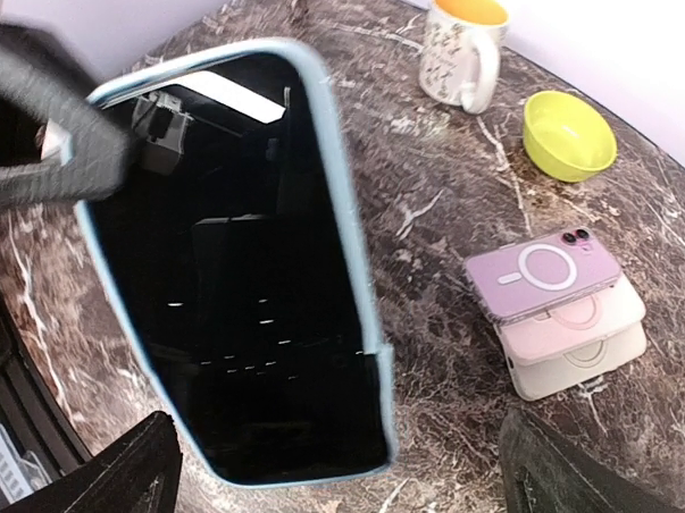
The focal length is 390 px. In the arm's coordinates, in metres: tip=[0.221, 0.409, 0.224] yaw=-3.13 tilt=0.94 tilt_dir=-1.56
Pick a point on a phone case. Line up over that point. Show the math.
Phone case: at (543, 379)
Spot straight below the gripper: (341, 437)
Gap right in the image ≈ 0.166 m
Gap up in the image ≈ 0.031 m
Image right, in the arm's axes = (cos(yaw), sin(yaw)) = (cos(-3.13), sin(-3.13)) = (-1.000, -0.012)
Image up, in the arm's axes = (-sin(yaw), cos(yaw)) = (0.012, -1.000)
Move = gap right × image right + gap up × image up = 0.166 × (-1.000, -0.012) + 0.031 × (0.012, -1.000) = (-0.166, -0.033) m
New position = tip + move = (0.221, 0.409) + (-0.166, -0.033) = (0.055, 0.376) m
Distance to move = √((-0.166)² + (-0.033)²) = 0.169 m
Lined up before moving (within 0.02 m)? 0.169 ≥ 0.02, so no
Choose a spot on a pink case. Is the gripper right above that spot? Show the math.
Pink case: at (525, 279)
Spot straight below the gripper: (341, 437)
Gap right in the image ≈ 0.157 m
Gap up in the image ≈ 0.116 m
Image right, in the arm's axes = (cos(yaw), sin(yaw)) = (cos(-3.13), sin(-3.13)) = (-1.000, -0.012)
Image up, in the arm's axes = (-sin(yaw), cos(yaw)) = (0.012, -1.000)
Move = gap right × image right + gap up × image up = 0.157 × (-1.000, -0.012) + 0.116 × (0.012, -1.000) = (-0.156, -0.118) m
New position = tip + move = (0.221, 0.409) + (-0.156, -0.118) = (0.065, 0.291) m
Distance to move = √((-0.156)² + (-0.118)²) = 0.196 m
Lined up (within 0.02 m)? 0.196 ≥ 0.02, so no
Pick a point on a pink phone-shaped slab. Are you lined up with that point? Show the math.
Pink phone-shaped slab: at (566, 328)
Spot straight below the gripper: (341, 437)
Gap right in the image ≈ 0.184 m
Gap up in the image ≈ 0.069 m
Image right, in the arm's axes = (cos(yaw), sin(yaw)) = (cos(-3.13), sin(-3.13)) = (-1.000, -0.012)
Image up, in the arm's axes = (-sin(yaw), cos(yaw)) = (0.012, -1.000)
Move = gap right × image right + gap up × image up = 0.184 × (-1.000, -0.012) + 0.069 × (0.012, -1.000) = (-0.183, -0.071) m
New position = tip + move = (0.221, 0.409) + (-0.183, -0.071) = (0.038, 0.338) m
Distance to move = √((-0.183)² + (-0.071)²) = 0.196 m
Lined up (within 0.02 m)? 0.196 ≥ 0.02, so no
